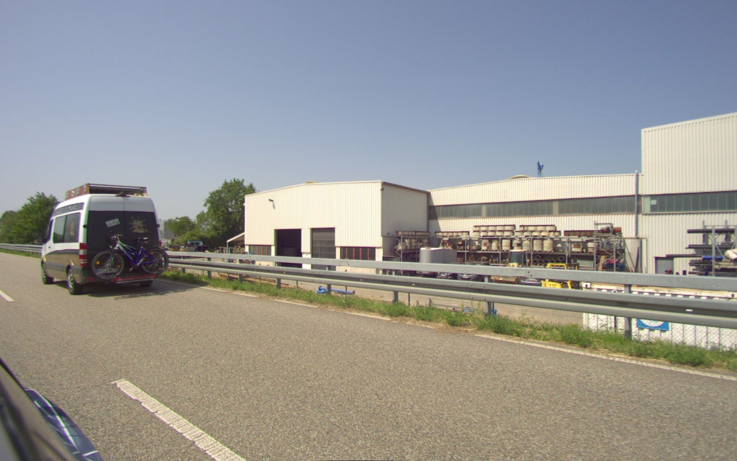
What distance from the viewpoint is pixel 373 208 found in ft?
115

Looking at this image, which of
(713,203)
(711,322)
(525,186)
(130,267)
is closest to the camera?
(711,322)

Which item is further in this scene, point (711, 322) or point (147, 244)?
point (147, 244)

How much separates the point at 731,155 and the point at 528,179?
13.7 m

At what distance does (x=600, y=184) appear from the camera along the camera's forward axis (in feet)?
105

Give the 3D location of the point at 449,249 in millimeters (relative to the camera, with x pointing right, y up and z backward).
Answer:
(8032, -1857, -35489)

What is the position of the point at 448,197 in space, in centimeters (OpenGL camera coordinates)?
(899, 323, -4043)

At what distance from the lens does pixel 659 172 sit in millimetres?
29697

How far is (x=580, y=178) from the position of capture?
1298 inches

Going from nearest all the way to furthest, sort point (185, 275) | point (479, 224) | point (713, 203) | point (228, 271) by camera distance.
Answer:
point (185, 275) < point (228, 271) < point (713, 203) < point (479, 224)

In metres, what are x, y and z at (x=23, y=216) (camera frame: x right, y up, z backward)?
(-48.01, 1.80, -54.28)

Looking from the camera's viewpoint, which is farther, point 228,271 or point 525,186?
point 525,186

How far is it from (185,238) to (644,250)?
3353 cm

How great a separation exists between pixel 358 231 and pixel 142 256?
2805cm

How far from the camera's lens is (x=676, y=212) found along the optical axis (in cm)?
2903

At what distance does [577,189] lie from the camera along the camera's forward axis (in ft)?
109

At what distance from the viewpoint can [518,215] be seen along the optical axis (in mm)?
36043

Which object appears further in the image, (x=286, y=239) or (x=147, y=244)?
(x=286, y=239)

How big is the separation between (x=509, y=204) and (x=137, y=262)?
34.2 metres

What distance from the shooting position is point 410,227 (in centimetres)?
3887

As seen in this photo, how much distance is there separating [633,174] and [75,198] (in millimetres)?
36020

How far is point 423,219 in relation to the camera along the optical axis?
135 feet

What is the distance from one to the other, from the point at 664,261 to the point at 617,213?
4758mm
